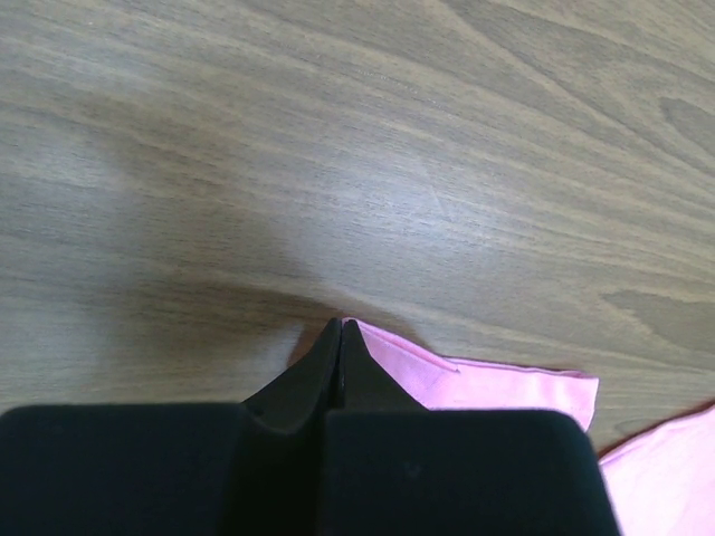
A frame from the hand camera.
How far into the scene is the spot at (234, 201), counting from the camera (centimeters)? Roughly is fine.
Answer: 14 cm.
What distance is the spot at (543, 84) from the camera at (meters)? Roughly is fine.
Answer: 0.17 m.
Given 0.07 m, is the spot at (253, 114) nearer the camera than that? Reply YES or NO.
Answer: NO.
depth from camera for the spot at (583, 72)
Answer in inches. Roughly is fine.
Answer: 7 in.
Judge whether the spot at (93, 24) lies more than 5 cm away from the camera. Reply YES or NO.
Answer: YES.
